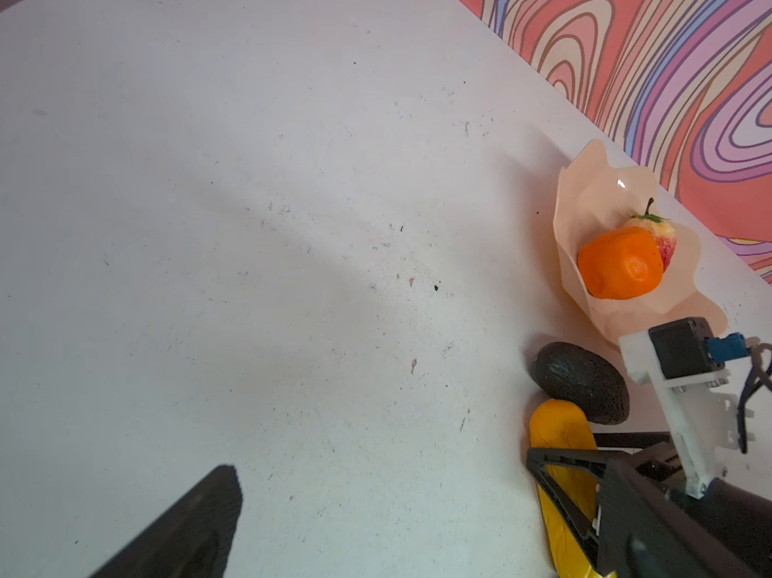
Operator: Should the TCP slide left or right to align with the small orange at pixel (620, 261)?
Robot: Right.
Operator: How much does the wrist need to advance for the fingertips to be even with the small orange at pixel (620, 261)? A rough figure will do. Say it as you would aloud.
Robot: Twenty-six centimetres.
